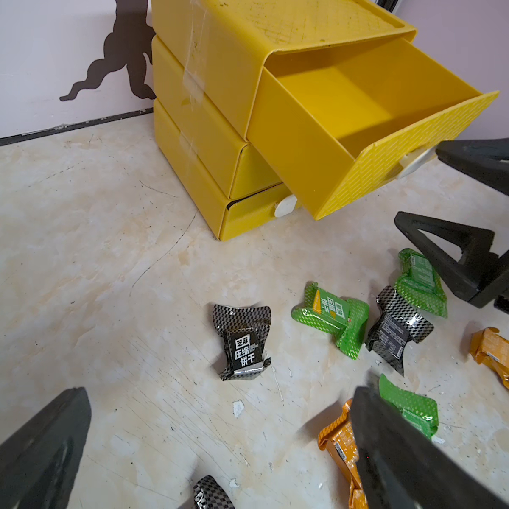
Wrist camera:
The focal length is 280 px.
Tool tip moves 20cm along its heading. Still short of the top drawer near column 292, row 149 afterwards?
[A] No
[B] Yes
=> A
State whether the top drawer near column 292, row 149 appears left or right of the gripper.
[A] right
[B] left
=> A
